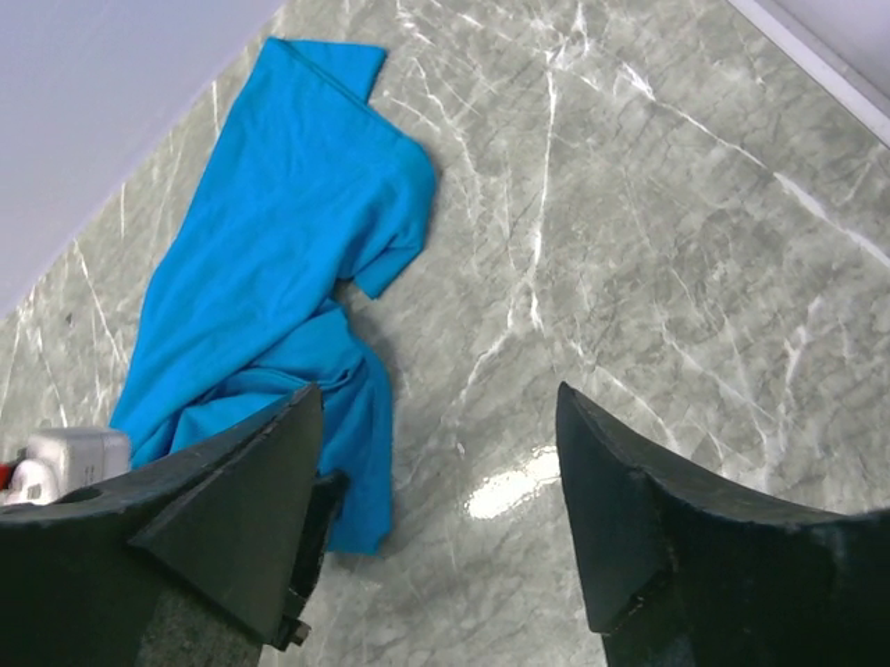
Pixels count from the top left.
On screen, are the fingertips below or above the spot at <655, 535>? above
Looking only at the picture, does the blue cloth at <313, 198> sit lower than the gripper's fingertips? no
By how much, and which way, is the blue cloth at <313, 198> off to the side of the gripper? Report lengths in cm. 10.1 cm to the left
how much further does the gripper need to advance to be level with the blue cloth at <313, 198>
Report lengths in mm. 249 mm
